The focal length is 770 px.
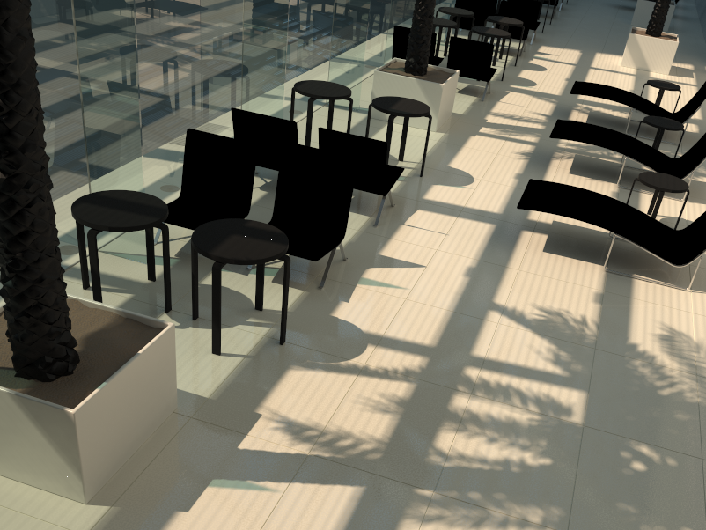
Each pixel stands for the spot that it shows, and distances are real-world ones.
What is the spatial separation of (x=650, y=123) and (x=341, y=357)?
7128 millimetres

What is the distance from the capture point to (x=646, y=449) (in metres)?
5.11

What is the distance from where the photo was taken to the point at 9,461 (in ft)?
13.8

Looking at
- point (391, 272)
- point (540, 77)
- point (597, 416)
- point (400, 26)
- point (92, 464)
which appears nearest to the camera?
point (92, 464)

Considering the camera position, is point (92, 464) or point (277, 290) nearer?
point (92, 464)

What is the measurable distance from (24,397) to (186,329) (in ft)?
6.51

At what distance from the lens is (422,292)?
22.3ft

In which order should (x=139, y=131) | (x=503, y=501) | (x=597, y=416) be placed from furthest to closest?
(x=139, y=131) → (x=597, y=416) → (x=503, y=501)

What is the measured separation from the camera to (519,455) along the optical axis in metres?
4.91

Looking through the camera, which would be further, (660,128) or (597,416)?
(660,128)

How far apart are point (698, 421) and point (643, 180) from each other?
382cm

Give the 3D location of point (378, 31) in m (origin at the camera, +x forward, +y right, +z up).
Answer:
(13.42, 0.44, 3.81)

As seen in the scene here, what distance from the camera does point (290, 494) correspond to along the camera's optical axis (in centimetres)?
437

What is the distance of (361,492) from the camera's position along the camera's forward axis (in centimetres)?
445

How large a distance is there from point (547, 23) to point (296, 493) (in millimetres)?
18682

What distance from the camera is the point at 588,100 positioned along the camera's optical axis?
45.4 ft

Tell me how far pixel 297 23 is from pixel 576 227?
429 cm

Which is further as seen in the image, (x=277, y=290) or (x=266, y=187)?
(x=266, y=187)

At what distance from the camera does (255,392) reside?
5240 millimetres

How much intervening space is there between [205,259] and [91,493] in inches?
120

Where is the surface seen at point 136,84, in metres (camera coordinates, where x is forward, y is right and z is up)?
(6.06, -1.61, 1.32)

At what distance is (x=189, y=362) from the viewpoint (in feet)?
18.0

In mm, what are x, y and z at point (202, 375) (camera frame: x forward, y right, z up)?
(5355, -1053, -774)
